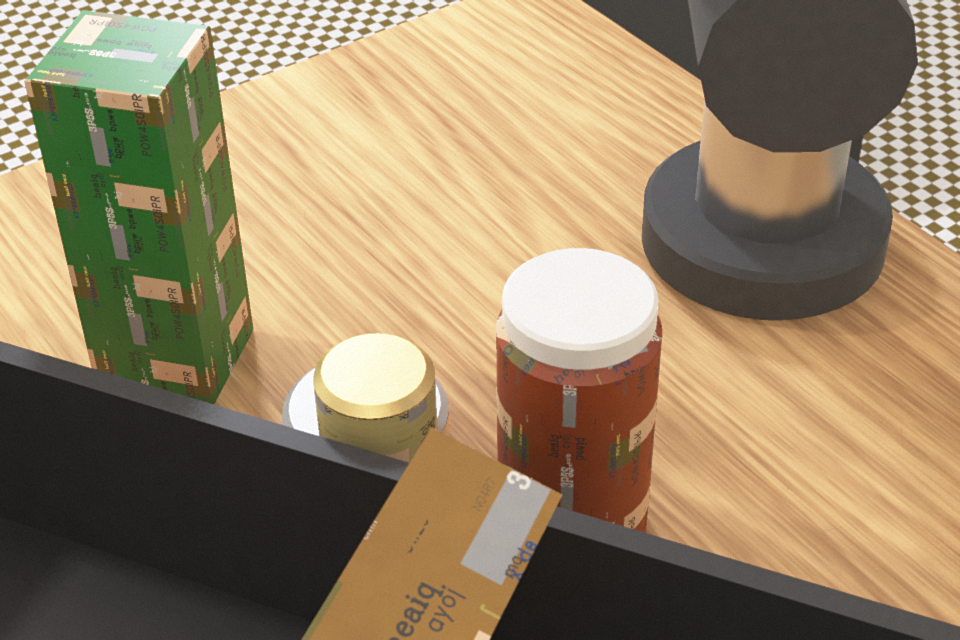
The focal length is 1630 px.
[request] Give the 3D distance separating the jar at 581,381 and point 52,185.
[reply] 28.8 centimetres
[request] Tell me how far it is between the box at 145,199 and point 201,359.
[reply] 10.4 centimetres
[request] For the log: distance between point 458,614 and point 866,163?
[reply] 201.6 centimetres
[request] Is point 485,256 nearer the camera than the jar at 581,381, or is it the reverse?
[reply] The jar at 581,381
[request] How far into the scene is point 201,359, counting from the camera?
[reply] 85.6 centimetres
